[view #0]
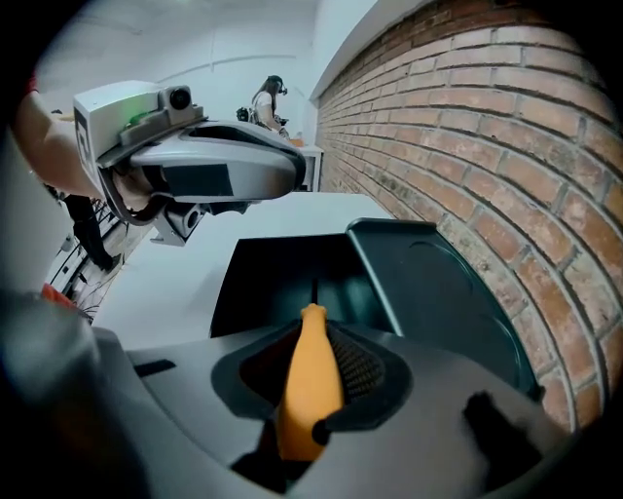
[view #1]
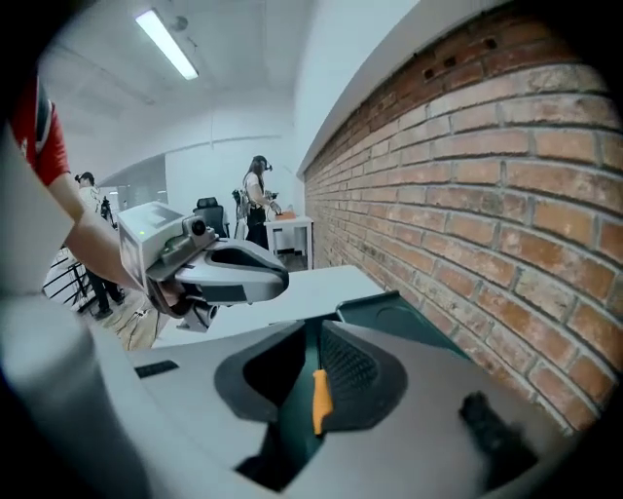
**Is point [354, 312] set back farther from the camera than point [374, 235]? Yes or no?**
No

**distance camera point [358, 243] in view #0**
That's 0.146 metres.

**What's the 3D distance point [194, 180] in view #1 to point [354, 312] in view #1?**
3.157 metres

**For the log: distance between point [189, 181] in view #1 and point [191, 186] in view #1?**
approx 0.085 metres

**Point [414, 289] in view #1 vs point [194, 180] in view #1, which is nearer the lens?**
point [414, 289] in view #1

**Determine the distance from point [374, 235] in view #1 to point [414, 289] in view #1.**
That's roughly 0.280 metres.

